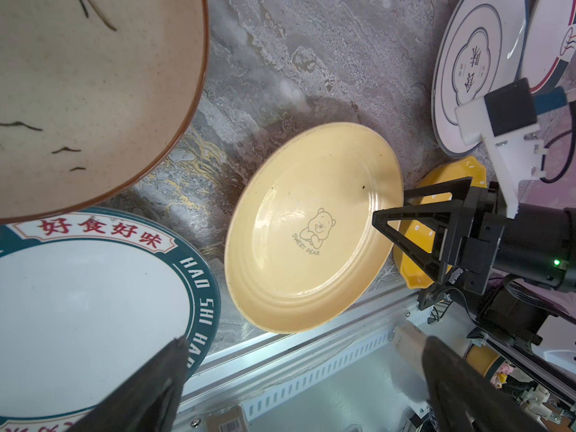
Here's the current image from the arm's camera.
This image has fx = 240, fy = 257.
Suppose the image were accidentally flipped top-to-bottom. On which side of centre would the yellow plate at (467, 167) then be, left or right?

right

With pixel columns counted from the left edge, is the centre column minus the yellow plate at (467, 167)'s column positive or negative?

negative

